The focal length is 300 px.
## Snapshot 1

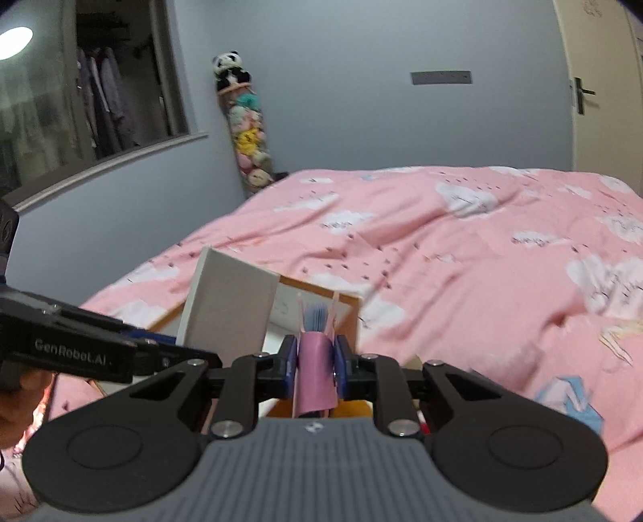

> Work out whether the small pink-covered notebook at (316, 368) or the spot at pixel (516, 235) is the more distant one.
spot at pixel (516, 235)
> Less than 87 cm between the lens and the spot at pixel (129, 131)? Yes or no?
No.
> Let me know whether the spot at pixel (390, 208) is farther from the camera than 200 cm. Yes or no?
No.
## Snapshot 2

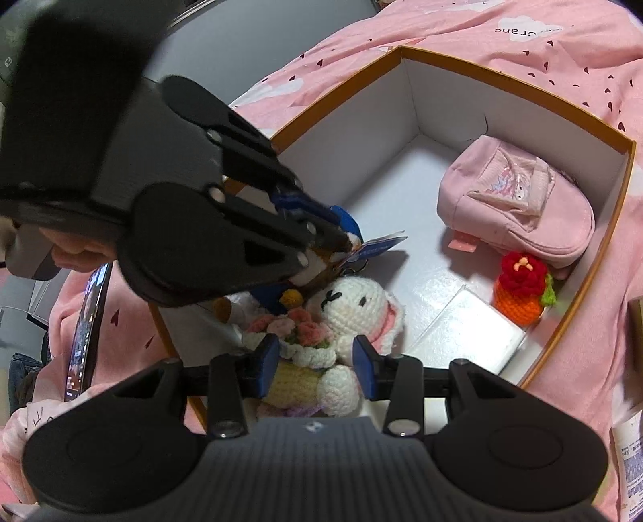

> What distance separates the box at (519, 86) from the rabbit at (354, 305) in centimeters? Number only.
20.4
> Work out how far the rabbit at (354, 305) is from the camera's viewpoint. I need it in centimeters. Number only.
19.6
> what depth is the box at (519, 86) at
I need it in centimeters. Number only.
15.1
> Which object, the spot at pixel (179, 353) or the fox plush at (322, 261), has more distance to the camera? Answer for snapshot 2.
fox plush at (322, 261)
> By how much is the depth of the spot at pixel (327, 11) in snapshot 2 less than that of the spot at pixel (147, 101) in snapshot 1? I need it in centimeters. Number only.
75.4
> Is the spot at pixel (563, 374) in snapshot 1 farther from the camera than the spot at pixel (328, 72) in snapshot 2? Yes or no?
No.
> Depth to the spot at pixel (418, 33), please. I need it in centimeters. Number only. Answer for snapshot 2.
42.9
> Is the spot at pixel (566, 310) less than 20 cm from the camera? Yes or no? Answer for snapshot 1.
No.
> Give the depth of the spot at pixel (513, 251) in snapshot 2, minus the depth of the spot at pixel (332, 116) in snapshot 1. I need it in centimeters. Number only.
-184.3
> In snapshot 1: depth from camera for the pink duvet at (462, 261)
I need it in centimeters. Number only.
52.4
